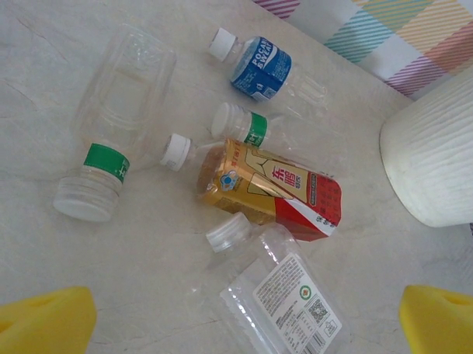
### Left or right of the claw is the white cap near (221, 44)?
The answer is left.

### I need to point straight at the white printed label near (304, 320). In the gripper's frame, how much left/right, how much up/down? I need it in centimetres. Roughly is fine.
Go 5 centimetres right and 15 centimetres down.

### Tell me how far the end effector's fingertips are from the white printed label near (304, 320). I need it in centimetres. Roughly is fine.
Around 19 centimetres, I'd say.

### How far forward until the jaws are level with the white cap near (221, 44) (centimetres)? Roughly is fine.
About 30 centimetres, forward only.

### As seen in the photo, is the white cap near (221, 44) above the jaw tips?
Yes.

